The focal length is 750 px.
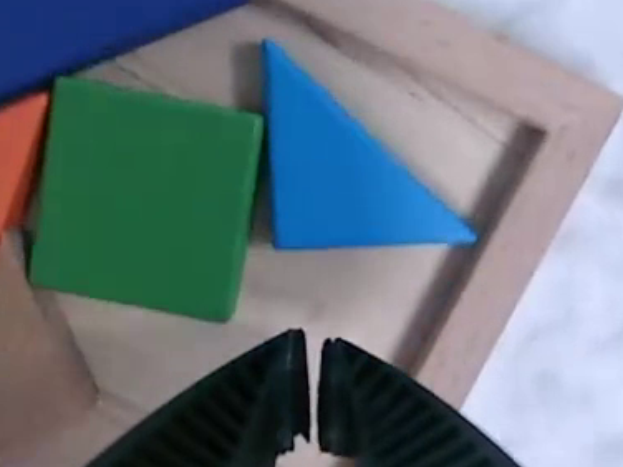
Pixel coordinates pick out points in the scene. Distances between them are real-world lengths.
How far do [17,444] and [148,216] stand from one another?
53mm

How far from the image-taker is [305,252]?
0.436 ft

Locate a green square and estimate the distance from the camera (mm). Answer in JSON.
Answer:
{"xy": [146, 196], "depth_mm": 126}

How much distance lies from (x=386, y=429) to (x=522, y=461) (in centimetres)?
5.0

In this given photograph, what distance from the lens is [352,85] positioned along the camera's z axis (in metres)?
0.125

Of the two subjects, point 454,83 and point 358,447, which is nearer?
point 358,447

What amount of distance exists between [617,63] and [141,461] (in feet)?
0.321

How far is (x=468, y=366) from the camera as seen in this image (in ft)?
0.425

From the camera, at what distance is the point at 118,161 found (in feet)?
0.413

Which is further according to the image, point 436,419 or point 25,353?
point 25,353

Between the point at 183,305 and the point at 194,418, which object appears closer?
the point at 194,418

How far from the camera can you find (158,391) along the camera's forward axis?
13.9 centimetres

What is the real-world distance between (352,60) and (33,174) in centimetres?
5.9

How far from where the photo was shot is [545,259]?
0.132m

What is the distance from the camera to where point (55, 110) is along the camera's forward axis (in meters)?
0.126

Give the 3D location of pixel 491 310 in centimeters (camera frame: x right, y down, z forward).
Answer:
(3.1, 1.3, 12.8)

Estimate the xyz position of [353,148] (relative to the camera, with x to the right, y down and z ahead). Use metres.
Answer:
(0.007, -0.014, 0.121)

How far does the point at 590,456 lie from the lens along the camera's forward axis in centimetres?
13.7

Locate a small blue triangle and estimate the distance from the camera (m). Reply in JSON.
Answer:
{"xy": [338, 173], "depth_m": 0.121}
